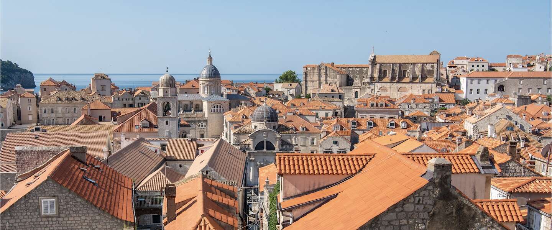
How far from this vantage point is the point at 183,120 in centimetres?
5584

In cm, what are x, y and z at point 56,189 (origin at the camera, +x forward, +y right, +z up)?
(1242, -555, -187)

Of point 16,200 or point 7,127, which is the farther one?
point 7,127

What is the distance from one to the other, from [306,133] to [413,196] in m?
36.3

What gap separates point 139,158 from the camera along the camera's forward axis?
26156 millimetres

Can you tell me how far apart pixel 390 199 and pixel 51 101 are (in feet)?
221

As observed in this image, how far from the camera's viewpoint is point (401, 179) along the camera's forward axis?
8.67 m

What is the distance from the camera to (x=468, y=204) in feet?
26.0

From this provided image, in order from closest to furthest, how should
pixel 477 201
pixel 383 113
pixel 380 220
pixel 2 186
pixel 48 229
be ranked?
1. pixel 380 220
2. pixel 477 201
3. pixel 48 229
4. pixel 2 186
5. pixel 383 113

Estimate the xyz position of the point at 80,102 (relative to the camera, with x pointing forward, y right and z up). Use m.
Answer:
(68.31, -27.10, 1.68)

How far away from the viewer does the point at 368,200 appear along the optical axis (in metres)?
8.67

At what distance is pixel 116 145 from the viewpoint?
1366 inches

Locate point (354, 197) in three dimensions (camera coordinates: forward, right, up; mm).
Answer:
(9273, 1484, -1563)

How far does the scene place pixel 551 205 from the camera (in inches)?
486

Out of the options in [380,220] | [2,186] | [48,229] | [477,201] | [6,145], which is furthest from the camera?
[6,145]

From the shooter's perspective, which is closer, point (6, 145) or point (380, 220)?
point (380, 220)

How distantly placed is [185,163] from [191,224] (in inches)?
639

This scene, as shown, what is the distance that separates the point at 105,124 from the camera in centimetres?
5369

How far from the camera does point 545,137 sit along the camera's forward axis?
4088cm

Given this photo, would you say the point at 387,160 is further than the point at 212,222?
No

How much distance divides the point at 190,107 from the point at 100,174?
46.5 metres

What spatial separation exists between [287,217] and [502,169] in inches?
500

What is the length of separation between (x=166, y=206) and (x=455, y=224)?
1047 cm
